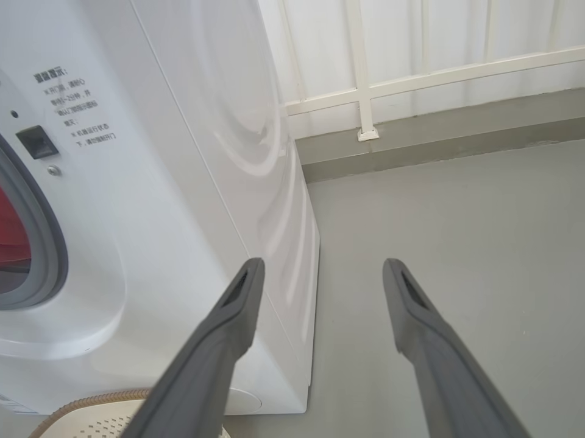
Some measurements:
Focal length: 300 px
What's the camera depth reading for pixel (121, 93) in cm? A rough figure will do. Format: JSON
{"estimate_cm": 18}

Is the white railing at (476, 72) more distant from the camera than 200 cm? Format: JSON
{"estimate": false}

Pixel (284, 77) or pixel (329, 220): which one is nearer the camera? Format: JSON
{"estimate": "pixel (329, 220)"}

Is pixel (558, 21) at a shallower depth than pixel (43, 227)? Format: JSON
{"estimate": false}

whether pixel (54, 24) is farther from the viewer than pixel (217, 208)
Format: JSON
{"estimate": false}

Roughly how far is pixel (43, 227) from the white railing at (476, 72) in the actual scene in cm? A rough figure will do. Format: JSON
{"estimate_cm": 107}

